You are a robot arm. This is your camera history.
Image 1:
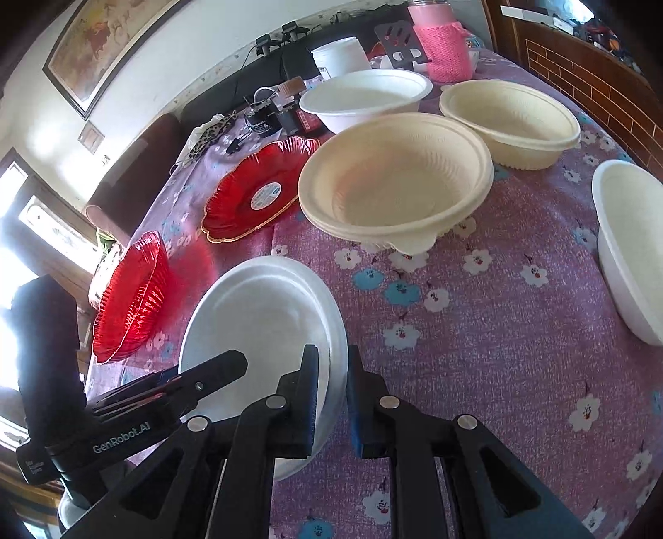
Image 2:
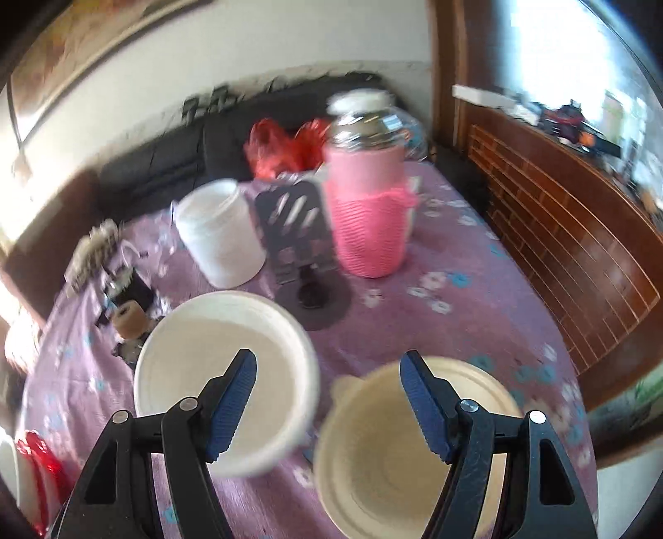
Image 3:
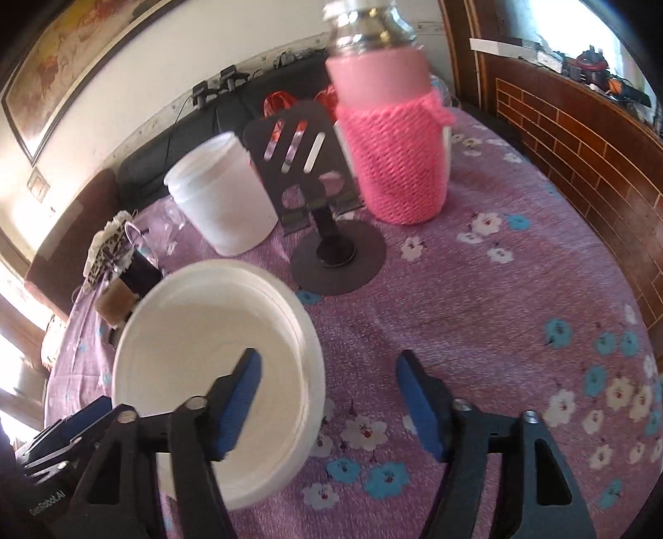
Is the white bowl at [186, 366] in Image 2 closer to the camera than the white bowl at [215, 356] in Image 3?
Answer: No.
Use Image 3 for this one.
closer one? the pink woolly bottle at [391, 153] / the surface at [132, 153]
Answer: pink woolly bottle at [391, 153]
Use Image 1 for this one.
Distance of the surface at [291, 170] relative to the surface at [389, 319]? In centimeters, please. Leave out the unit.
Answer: 22.9
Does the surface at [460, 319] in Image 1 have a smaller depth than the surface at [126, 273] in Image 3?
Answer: Yes.
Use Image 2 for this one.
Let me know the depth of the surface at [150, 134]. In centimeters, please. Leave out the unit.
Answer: 106.7
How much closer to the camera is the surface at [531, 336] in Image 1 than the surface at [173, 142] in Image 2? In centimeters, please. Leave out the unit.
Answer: 88.6
